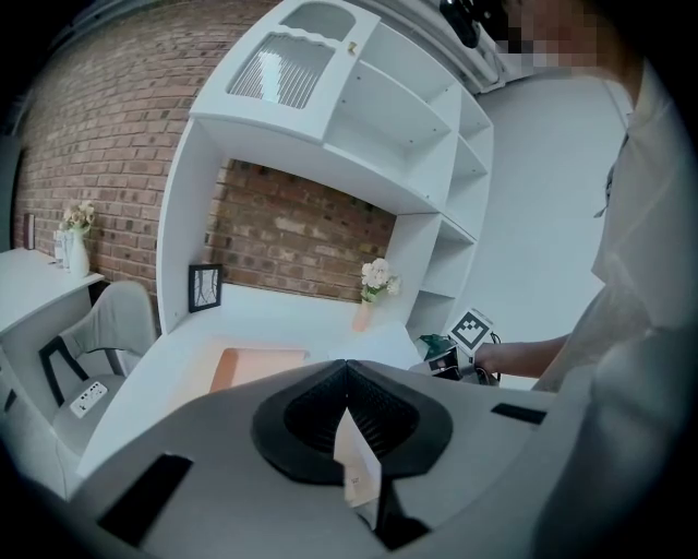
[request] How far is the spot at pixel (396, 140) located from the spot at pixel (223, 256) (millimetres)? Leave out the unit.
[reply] 854
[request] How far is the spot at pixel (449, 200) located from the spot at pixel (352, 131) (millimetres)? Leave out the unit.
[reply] 564
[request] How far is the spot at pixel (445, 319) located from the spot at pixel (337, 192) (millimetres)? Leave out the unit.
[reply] 732
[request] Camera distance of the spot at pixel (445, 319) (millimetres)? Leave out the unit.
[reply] 677
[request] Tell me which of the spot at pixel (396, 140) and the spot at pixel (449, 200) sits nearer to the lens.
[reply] spot at pixel (396, 140)
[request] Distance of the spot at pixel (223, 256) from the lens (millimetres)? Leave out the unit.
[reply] 548
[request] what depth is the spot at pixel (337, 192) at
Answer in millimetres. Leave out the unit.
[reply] 637
